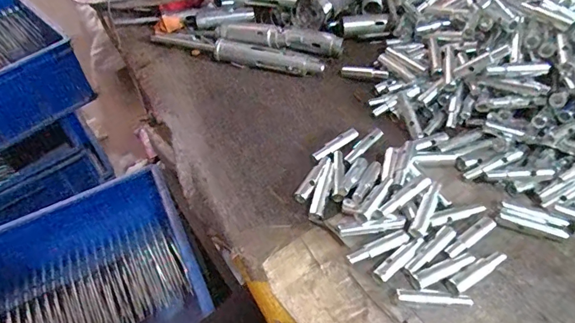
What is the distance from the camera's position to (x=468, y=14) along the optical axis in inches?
17.36

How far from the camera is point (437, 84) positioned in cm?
42.3

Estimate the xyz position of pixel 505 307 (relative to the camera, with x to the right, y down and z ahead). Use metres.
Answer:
(0.155, 0.104, 0.301)

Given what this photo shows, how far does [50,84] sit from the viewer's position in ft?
2.563

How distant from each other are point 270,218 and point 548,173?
0.233m

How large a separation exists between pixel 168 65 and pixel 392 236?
1.008 feet

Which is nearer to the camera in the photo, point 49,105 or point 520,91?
point 520,91

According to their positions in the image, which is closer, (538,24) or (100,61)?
(538,24)

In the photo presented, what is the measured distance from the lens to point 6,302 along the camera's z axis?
59.0 centimetres

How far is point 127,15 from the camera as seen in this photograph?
0.505 m

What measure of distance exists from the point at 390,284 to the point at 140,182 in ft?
1.425

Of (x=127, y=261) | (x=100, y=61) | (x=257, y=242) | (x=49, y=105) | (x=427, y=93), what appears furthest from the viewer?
(x=100, y=61)

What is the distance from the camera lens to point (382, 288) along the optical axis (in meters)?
0.307

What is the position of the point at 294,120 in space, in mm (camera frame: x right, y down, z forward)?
(7, -42, 433)

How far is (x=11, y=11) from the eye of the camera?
829mm

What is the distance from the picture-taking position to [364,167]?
1.214 feet

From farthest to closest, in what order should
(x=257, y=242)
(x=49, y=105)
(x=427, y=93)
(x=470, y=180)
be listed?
(x=49, y=105)
(x=427, y=93)
(x=470, y=180)
(x=257, y=242)

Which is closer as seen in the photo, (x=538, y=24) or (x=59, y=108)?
(x=538, y=24)

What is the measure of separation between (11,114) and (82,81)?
0.137 m

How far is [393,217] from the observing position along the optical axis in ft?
1.099

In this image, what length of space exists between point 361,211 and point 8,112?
0.716 metres

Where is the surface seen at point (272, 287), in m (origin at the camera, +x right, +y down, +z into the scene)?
(-0.011, 0.091, 0.307)

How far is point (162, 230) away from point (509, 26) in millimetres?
531
